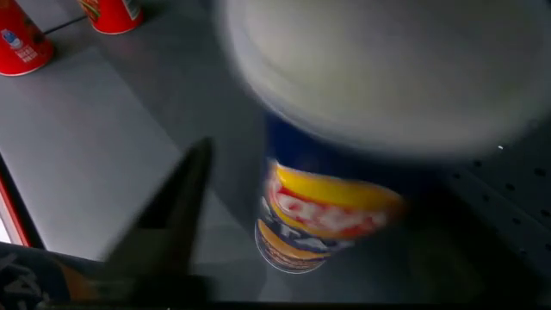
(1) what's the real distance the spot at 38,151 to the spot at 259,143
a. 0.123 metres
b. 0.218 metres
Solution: b
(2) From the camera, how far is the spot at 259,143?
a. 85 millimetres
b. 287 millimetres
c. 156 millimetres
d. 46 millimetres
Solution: b
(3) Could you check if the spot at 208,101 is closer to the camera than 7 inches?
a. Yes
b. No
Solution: b
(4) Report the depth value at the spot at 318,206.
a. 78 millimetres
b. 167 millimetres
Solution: a
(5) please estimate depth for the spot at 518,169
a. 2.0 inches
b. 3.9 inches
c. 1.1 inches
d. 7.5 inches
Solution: d
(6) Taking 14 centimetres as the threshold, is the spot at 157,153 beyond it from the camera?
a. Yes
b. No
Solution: a
